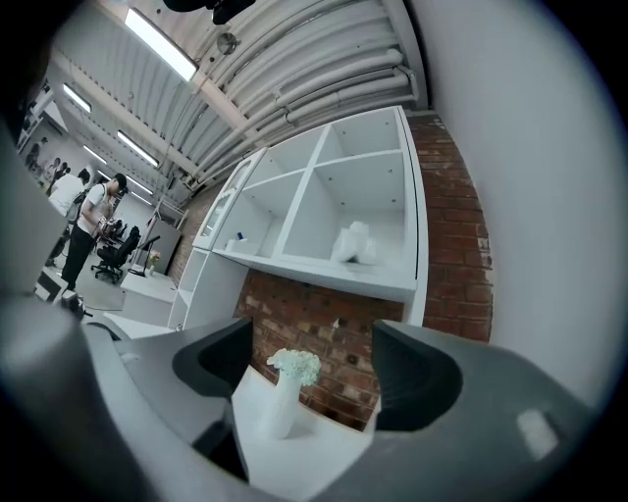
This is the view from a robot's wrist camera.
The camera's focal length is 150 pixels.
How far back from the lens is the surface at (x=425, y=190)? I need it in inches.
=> About 21 in.
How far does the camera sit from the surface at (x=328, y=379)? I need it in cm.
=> About 43 cm.
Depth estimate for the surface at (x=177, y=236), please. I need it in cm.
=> About 200 cm.
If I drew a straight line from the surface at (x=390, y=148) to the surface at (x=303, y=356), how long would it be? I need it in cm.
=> About 82 cm.
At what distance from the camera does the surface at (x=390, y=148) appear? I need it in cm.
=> About 52 cm.
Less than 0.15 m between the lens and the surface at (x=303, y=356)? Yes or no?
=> No.
